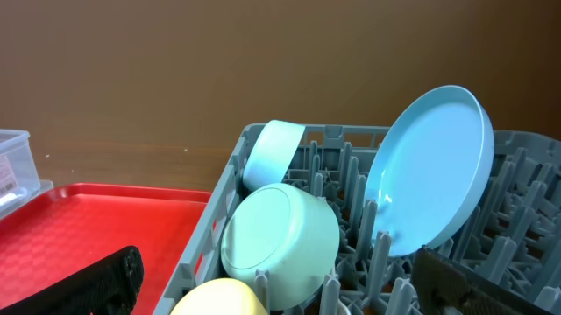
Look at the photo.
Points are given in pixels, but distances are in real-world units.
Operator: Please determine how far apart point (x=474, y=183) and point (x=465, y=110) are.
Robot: 90 mm
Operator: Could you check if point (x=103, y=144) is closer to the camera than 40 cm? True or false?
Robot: False
